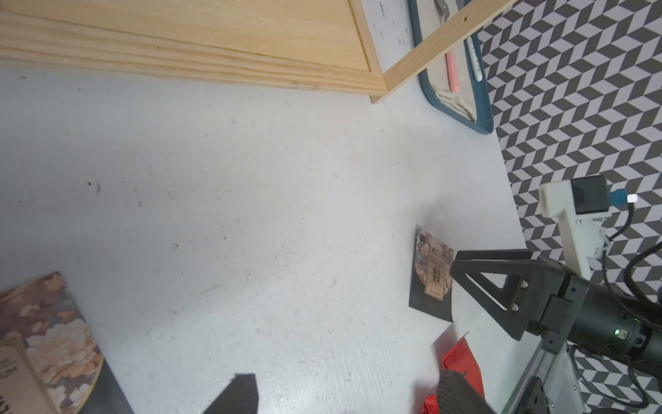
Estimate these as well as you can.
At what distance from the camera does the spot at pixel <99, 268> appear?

About 14.8 centimeters.

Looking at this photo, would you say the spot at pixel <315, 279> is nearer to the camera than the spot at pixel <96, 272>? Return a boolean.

False

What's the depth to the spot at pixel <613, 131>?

51.1 centimeters, roughly.

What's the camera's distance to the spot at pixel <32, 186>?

14.0 centimeters, roughly.

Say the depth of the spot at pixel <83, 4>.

Maybe 15.3 centimeters.

